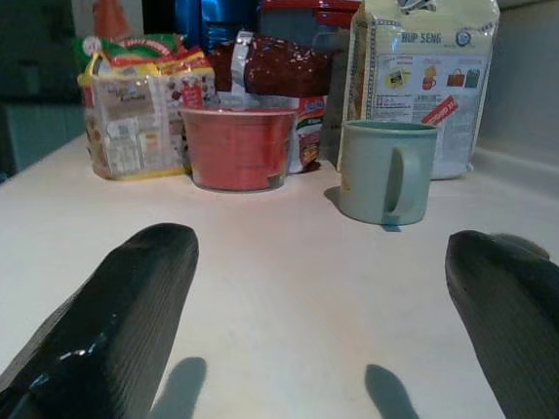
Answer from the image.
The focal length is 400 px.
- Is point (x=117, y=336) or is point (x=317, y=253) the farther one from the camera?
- point (x=317, y=253)
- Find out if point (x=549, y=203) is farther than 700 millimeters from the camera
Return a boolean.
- false
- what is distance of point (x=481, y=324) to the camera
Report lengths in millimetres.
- 83 millimeters
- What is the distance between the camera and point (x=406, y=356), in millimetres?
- 174 millimeters
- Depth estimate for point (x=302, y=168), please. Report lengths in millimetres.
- 506 millimeters
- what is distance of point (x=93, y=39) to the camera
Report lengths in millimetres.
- 491 millimeters
